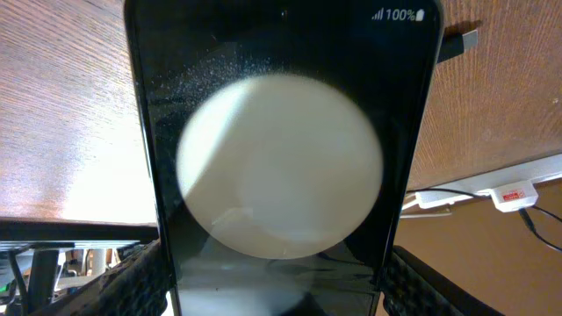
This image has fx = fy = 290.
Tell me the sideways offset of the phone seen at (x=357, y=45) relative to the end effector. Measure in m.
0.017 m to the right to line up with the phone seen at (x=357, y=45).
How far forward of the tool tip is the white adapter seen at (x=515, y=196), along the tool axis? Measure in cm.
The white adapter seen at (x=515, y=196) is 26.3 cm ahead.
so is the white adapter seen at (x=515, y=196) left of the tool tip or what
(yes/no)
No
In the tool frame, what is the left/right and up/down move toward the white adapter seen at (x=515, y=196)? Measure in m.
The in-plane displacement from the gripper axis to the white adapter seen at (x=515, y=196) amounts to 0.330 m to the right and 0.150 m down.
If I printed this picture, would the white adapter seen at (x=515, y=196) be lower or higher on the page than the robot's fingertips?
The white adapter seen at (x=515, y=196) is higher in the picture.
